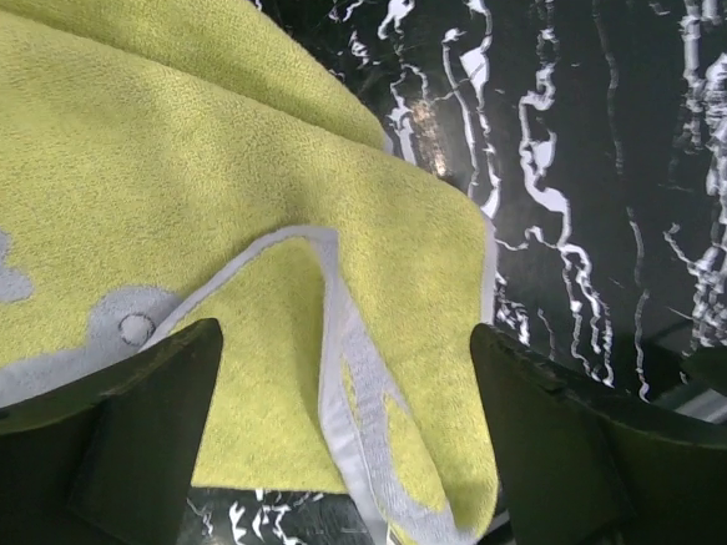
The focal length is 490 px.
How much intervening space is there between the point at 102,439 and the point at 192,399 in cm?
4.5

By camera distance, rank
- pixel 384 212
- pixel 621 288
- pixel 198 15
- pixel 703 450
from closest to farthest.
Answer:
pixel 703 450 → pixel 198 15 → pixel 384 212 → pixel 621 288

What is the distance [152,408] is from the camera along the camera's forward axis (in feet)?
0.33

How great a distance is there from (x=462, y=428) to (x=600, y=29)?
0.759 feet

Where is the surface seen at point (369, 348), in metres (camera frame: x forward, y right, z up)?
(0.244, 0.003, -0.038)

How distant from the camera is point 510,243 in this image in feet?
0.90

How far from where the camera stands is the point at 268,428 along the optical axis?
9.60 inches

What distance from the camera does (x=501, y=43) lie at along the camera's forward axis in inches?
9.68

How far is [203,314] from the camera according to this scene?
21.9cm

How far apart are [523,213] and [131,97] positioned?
0.20 metres

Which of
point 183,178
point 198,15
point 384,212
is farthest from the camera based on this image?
point 384,212

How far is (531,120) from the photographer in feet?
0.86

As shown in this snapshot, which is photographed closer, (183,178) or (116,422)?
(116,422)

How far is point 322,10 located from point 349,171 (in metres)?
0.07

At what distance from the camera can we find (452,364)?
272mm

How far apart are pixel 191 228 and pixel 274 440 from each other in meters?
0.12

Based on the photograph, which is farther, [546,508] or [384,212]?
[384,212]

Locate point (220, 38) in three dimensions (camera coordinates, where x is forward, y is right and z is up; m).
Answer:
(0.183, -0.055, 0.089)

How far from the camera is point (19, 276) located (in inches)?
7.52

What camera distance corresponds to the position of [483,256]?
0.25 metres

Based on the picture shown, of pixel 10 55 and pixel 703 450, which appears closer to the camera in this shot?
pixel 703 450

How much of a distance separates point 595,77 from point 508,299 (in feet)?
0.43

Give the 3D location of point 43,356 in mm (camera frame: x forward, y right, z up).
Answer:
(200, -135, -35)
